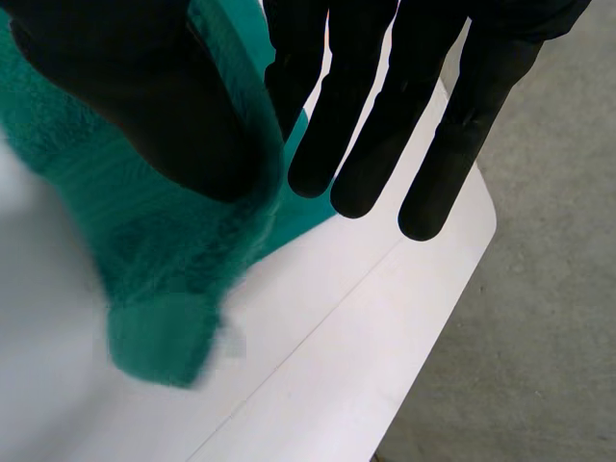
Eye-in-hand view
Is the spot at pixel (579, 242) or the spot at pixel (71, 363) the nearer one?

The spot at pixel (71, 363).

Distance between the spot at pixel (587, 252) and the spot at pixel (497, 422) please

Approximately 19.9 in.

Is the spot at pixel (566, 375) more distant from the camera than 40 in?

No.

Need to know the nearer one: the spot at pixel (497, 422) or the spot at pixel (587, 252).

The spot at pixel (587, 252).

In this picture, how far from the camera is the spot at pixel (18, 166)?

Approximately 8.0 in.

